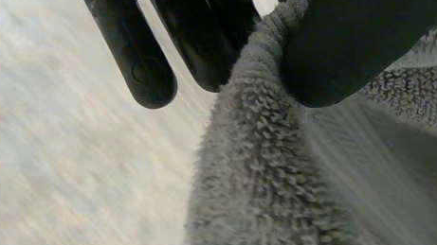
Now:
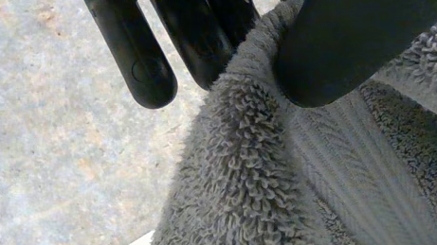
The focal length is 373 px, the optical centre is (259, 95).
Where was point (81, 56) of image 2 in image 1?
[33, 137]
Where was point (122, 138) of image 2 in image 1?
[99, 211]
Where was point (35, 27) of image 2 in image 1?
out of view
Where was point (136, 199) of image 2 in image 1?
out of view
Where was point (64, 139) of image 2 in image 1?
[36, 229]
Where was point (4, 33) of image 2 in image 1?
out of view
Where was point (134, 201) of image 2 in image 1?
out of view
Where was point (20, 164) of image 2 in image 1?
out of view
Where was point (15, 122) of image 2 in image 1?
out of view
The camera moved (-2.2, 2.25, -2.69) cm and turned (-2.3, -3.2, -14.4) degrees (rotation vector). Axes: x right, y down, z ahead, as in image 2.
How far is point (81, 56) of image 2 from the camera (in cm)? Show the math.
In image 1: (33, 137)
Lens distortion: small
With the camera's turn undone = (33, 137) rotated by (2.3, 3.2, 14.4) degrees = (59, 68)
Shift in x = 59 − 81 = -22 px
Pixels from centre = 59 − 259 = -200 px
Depth = (focal length × move right − pixels from centre × move ahead) ÷ shift = (373 × (-2.2) − (-200) × (-2.69)) ÷ (-22) = (-820.6 − 538) ÷ (-22) = -1358.6 ÷ (-22) = 61.8 cm
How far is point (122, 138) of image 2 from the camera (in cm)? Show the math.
In image 1: (99, 211)
Lens distortion: small
With the camera's turn undone = (99, 211) rotated by (2.3, 3.2, 14.4) degrees = (103, 153)
Shift in x = 103 − 122 = -19 px
Pixels from centre = 103 − 259 = -156 px
Depth = (focal length × move right − pixels from centre × move ahead) ÷ shift = (373 × (-2.2) − (-156) × (-2.69)) ÷ (-19) = (-820.6 − 419.64) ÷ (-19) = -1240.24 ÷ (-19) = 65.3 cm
